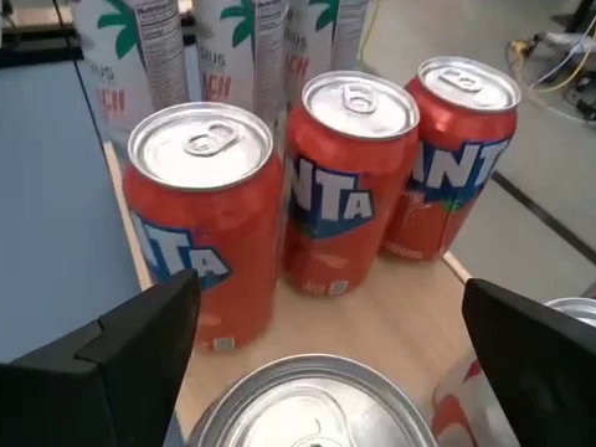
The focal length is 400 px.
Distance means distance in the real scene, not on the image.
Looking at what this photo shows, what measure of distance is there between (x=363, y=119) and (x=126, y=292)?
222 millimetres

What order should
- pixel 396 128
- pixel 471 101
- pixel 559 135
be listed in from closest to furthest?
1. pixel 396 128
2. pixel 471 101
3. pixel 559 135

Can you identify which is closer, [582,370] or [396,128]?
[582,370]

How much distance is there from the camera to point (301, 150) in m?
0.18

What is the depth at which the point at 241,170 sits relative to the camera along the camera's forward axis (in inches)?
5.97

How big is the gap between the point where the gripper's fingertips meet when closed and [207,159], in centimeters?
7.8

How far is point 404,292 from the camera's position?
26.8cm

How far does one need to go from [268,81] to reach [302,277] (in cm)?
13.4

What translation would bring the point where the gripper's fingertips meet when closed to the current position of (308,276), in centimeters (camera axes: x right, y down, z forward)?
(-0.6, 1.2, 13.0)

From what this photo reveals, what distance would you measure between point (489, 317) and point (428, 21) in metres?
3.64

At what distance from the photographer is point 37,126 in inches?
16.83

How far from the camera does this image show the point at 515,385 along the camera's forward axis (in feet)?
0.28

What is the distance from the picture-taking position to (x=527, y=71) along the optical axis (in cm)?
273.3

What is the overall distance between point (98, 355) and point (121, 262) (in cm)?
28.1

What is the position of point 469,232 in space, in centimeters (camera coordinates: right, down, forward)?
(66.1, 3.6, 152.7)

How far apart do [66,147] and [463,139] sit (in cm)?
38.2

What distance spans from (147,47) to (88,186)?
194 mm

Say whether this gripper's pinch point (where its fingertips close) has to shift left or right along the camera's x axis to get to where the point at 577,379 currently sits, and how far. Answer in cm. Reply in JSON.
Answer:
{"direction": "right", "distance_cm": 3.7}

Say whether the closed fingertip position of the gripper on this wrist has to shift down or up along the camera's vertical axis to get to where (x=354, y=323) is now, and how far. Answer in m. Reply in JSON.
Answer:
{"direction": "down", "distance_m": 0.043}

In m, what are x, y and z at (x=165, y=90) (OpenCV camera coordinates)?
(-0.082, -0.083, 0.252)

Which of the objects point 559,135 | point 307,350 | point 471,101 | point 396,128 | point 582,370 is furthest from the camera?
point 559,135

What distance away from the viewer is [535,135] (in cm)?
212.8

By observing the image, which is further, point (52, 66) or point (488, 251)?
point (488, 251)

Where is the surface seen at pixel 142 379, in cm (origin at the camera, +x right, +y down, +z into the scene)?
(-2.8, 2.8, 7.3)

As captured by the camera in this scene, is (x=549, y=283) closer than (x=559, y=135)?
Yes

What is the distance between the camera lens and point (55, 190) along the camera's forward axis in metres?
0.37

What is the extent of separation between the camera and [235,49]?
9.72 inches
